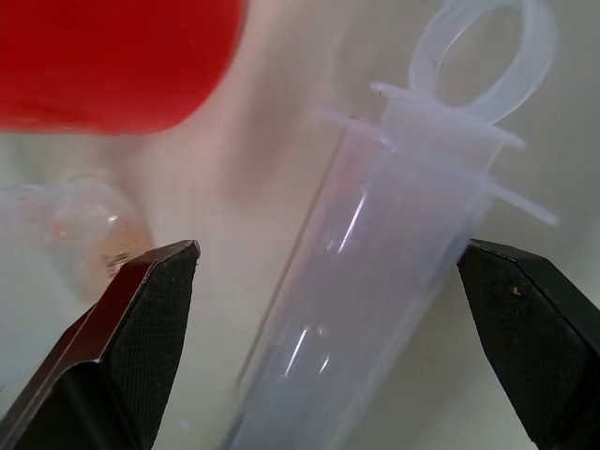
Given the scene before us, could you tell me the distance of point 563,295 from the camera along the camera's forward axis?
2.56 inches

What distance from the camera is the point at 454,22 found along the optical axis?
83 millimetres

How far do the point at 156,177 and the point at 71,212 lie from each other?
4.7 centimetres

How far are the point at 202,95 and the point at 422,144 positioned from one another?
0.080 metres

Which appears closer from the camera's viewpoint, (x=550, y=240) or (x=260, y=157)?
(x=550, y=240)

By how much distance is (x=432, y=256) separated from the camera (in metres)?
0.091

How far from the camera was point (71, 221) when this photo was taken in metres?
0.157

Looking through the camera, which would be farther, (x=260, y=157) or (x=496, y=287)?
(x=260, y=157)

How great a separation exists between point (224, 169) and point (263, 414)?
0.281ft

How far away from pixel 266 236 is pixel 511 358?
7.6cm

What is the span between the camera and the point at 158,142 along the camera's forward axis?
136 mm

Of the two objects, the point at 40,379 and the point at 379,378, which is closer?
the point at 40,379

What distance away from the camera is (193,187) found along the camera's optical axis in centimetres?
13.4

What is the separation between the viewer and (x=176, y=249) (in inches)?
3.43

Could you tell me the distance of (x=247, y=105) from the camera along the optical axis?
0.397 ft

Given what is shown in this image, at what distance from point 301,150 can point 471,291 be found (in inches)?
2.42

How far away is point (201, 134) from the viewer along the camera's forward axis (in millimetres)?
130

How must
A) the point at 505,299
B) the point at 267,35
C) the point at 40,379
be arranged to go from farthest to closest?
1. the point at 267,35
2. the point at 505,299
3. the point at 40,379

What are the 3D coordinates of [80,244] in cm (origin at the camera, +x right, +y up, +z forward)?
(-9.1, -0.8, 15.7)

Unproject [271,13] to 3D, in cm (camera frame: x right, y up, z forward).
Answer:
(-0.7, 6.5, 11.3)

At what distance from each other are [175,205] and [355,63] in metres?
0.080

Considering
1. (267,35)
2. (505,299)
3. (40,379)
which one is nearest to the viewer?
(40,379)

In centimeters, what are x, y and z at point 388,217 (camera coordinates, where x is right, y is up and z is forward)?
(2.5, 0.2, 9.7)
